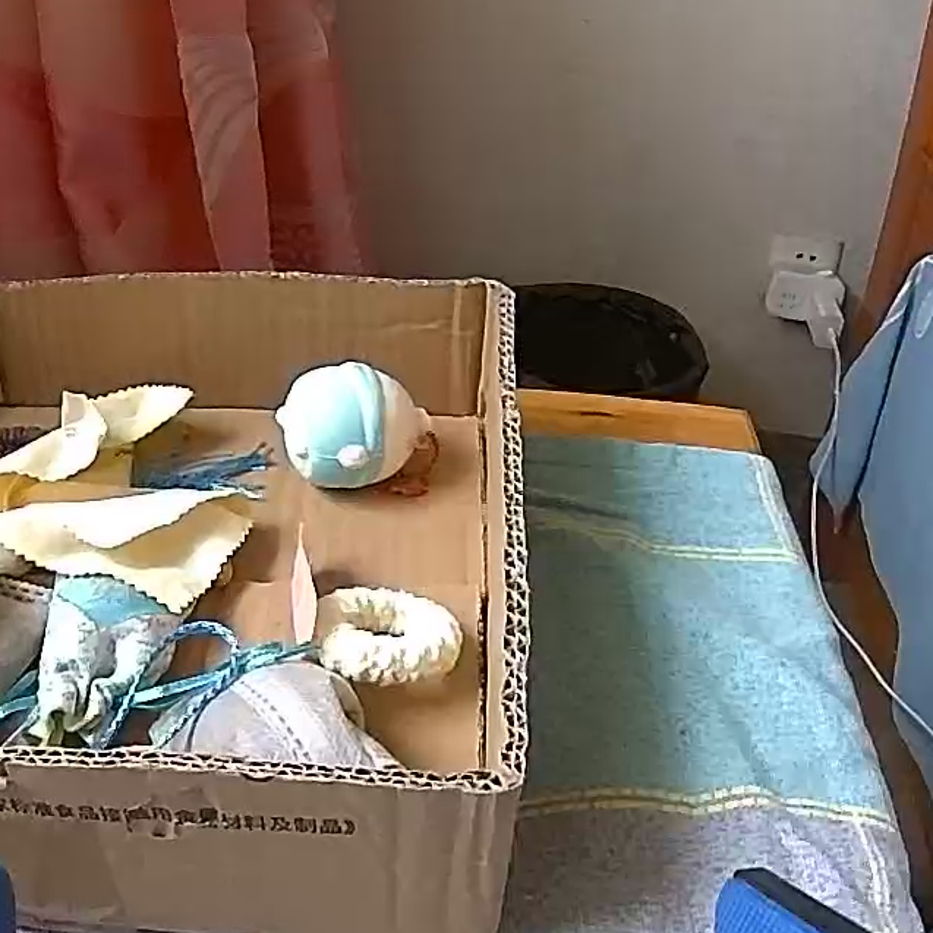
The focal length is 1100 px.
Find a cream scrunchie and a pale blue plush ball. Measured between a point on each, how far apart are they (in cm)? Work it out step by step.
Cream scrunchie: pixel (390, 634), depth ≈ 34.2 cm
Pale blue plush ball: pixel (350, 444), depth ≈ 38.7 cm
Offset across the image ≈ 6.8 cm
Depth offset = 38.7 - 34.2 = 4.5 cm
Total distance = √(offset across the image² + depth offset²) = √(6.8² + 4.5²) = 8.2 cm
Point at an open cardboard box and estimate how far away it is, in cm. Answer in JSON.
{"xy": [172, 829], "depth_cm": 25.3}
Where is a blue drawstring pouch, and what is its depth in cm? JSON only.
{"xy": [100, 662], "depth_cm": 32.2}
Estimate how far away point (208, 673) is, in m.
0.317
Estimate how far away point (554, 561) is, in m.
0.406
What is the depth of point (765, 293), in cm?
119.6
